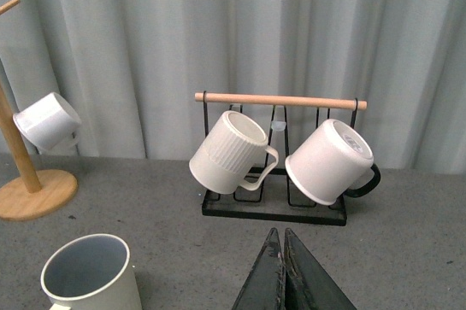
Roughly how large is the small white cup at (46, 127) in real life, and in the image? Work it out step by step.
Physical span ≈ 8.1 cm
Edge pixels: (27, 139), (75, 111)
Span in the image = sqrt((75 - 27)^2 + (139 - 111)^2) = 56 px
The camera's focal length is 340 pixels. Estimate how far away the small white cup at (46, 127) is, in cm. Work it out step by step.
Depth = focal length * physical span / span in the image = 340 * 8.1 / 56 = 49.2 cm
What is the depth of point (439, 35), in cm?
53.1
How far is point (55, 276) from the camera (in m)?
0.332
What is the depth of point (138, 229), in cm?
51.4
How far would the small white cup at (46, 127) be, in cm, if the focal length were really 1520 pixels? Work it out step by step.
Depth = focal length * physical span / span in the image = 1520 * 8.1 / 56 = 219.9 cm
